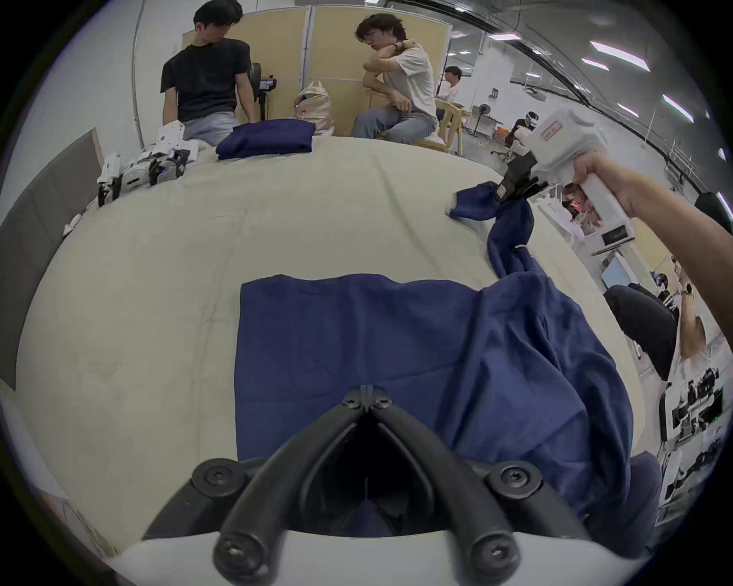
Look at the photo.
farther from camera: the surface at <194, 210> or the surface at <300, 422>?
The surface at <194, 210>
In terms of distance to the camera, which is greater: the surface at <324, 131> or the surface at <525, 388>?
The surface at <324, 131>
Between the surface at <490, 152> and the surface at <188, 388>, which is further from where the shot was taken?
The surface at <490, 152>
Work out how far the surface at <525, 388> is from the surface at <490, 152>.
~515.5cm
The surface at <295, 361> — depth?
~19.0cm
how far between the surface at <324, 131> and the surface at <194, 210>
~133.1cm
